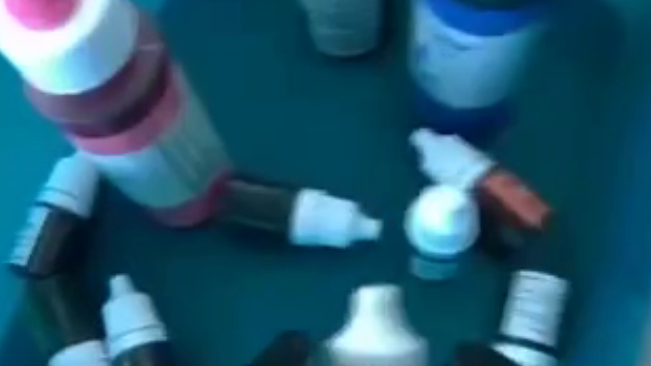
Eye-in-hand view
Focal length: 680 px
**What's the camera depth reading for the spot at pixel <609, 38>? I need it in centimetres. Digits only.**
26.5

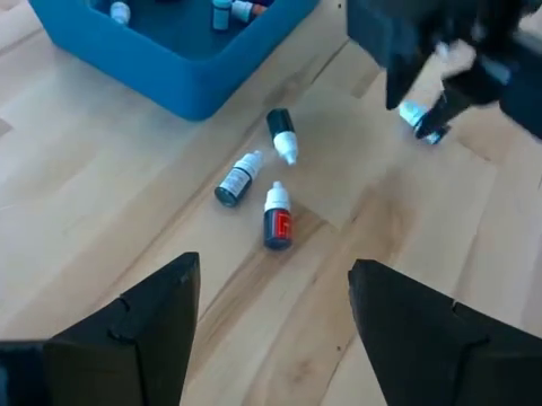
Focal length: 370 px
**What's the camera depth reading for the spot at pixel <98, 332>? I need it in centimetres. Digits only.**
5.8

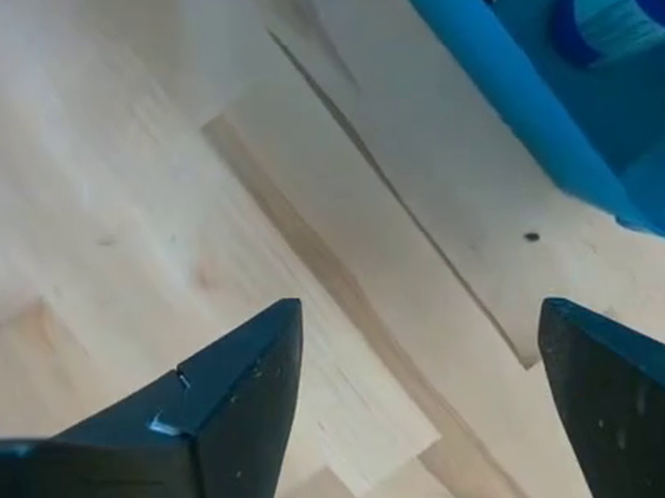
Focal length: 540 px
**What's the camera depth reading for the spot at pixel <147, 227>? I need it in centimetres. Digits only.**
21.3

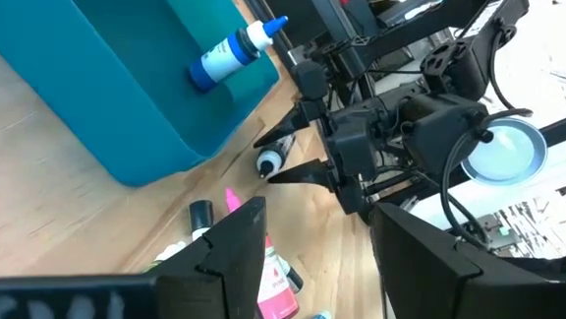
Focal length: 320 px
**What's the camera depth reading for the spot at pixel <261, 293>? I need it in centimetres. Digits only.**
24.9

